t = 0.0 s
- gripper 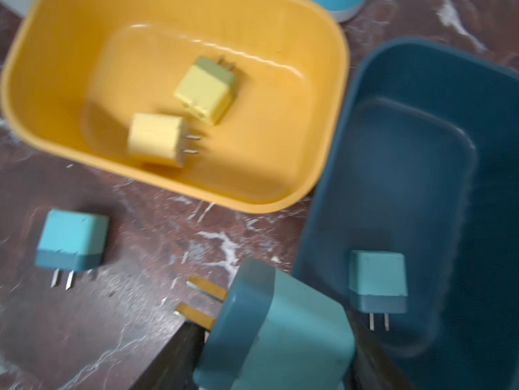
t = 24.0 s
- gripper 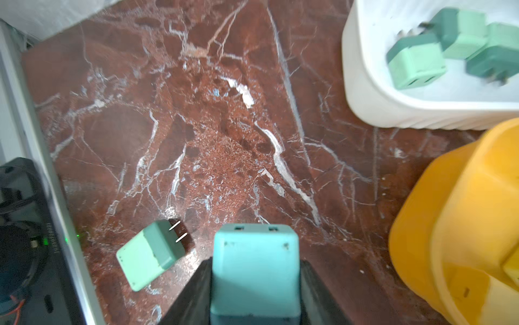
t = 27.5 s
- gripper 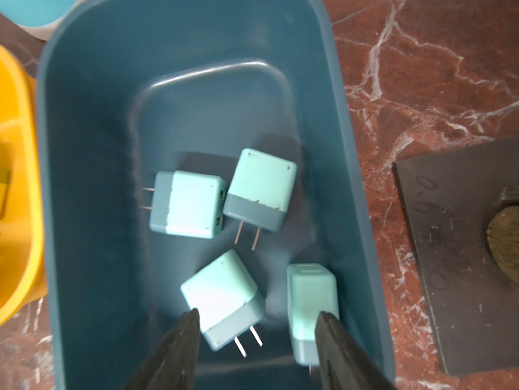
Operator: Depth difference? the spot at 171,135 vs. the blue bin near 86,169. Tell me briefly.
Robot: It's 3.9 cm deeper.
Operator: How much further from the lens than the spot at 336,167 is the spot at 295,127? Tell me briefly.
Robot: 5.2 cm.
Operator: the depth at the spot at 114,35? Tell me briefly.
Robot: I'd estimate 13.8 cm.
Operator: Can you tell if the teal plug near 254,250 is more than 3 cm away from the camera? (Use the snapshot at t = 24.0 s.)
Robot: yes
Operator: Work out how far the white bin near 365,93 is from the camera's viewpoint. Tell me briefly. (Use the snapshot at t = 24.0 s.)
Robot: It's roughly 17.0 cm from the lens.
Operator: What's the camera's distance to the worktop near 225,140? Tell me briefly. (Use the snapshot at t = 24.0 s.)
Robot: Close to 21.2 cm.
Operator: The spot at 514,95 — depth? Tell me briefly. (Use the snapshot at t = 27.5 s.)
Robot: 16.8 cm from the camera.
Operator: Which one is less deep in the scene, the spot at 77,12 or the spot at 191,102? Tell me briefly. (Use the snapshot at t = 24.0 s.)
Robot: The spot at 191,102, it seems.
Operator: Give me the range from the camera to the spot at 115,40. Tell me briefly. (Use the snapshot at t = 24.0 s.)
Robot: About 24.8 cm from the camera.
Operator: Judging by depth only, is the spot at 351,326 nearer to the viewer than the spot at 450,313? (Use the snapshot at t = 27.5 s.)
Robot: yes
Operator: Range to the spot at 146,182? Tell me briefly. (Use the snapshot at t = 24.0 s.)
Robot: 20.5 cm or so.
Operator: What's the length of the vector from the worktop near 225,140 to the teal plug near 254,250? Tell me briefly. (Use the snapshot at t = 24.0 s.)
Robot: Approximately 15.0 cm.
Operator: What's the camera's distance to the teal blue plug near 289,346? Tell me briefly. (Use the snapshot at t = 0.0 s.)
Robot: 7.5 cm.
